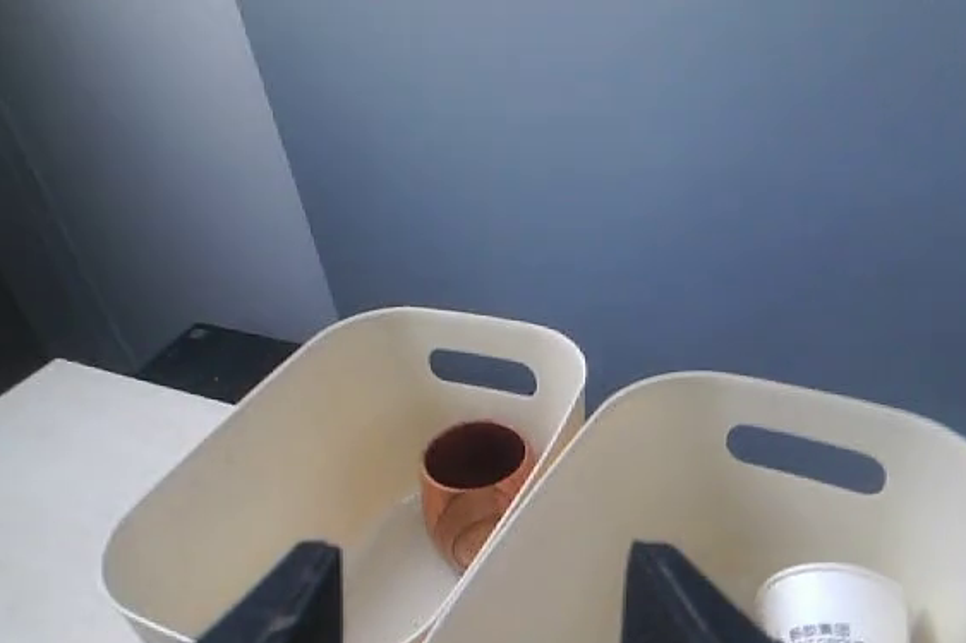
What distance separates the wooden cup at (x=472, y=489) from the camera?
The wooden cup at (x=472, y=489) sits about 47.0cm away.
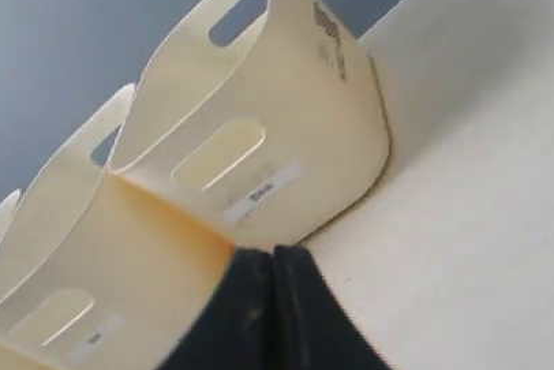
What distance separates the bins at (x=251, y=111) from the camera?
The bins at (x=251, y=111) sits about 44.2cm away.
